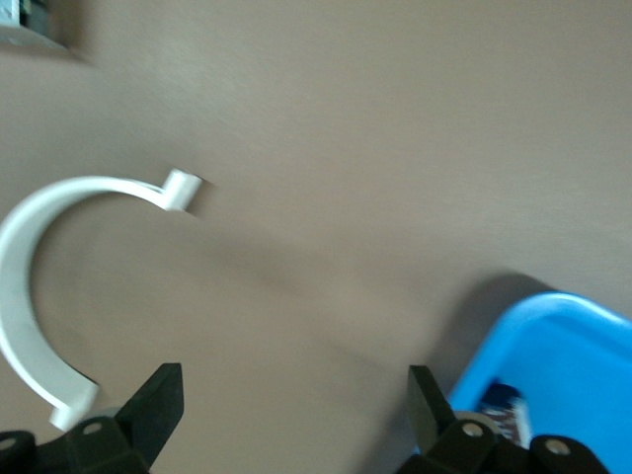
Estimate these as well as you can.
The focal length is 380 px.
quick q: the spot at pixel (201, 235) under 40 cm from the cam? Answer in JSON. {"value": true}
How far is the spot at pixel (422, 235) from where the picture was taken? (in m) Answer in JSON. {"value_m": 0.250}
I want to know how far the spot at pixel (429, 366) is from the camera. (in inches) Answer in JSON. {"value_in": 10.4}
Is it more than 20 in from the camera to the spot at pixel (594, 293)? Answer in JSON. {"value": false}
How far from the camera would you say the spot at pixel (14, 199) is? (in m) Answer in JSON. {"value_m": 0.261}
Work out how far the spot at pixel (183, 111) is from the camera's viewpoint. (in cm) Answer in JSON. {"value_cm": 24.5}
